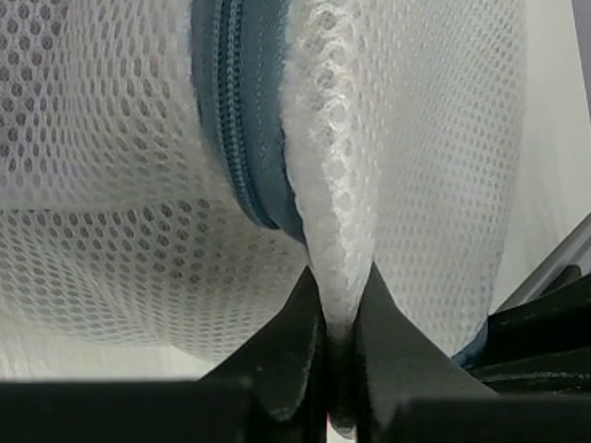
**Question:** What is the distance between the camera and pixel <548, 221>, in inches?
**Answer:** Estimated at 20.9 inches.

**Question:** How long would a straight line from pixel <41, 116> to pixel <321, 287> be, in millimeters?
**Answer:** About 70 millimeters apart.

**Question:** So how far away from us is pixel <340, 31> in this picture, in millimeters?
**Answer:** Its depth is about 101 millimeters.

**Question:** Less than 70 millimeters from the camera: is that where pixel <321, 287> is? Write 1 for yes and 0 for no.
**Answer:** 0

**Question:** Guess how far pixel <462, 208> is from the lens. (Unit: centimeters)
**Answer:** 19.4 centimeters from the camera.

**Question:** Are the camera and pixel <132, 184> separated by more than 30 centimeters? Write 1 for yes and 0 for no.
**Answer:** 0

